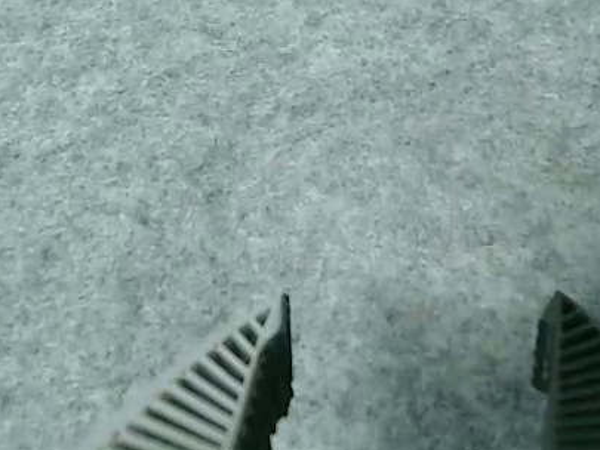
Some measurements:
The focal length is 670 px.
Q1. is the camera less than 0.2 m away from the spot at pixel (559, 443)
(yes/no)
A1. yes

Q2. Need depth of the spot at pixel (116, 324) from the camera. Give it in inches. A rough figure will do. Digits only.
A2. 8

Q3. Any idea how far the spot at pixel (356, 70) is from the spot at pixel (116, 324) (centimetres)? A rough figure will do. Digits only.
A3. 11

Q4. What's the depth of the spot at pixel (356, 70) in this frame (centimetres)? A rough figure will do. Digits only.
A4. 22

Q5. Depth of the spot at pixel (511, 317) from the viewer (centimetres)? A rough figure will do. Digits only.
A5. 17

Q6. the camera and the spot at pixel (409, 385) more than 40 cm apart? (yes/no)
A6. no

